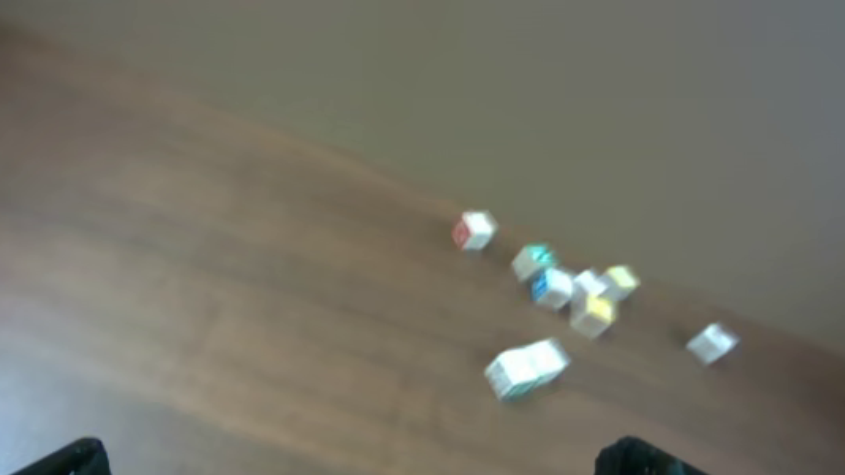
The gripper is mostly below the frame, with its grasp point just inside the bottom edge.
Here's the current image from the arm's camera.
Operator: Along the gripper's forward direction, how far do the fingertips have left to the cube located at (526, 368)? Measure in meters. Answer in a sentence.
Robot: In the gripper's forward direction, the gap from the tips to the cube located at (526, 368) measures 0.292 m.
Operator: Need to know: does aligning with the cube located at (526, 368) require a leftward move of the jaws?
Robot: No.
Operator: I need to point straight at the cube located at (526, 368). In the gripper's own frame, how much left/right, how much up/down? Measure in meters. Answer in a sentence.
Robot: To center the cube located at (526, 368) on the tool axis, the gripper moves 0.140 m right and 0.186 m down.
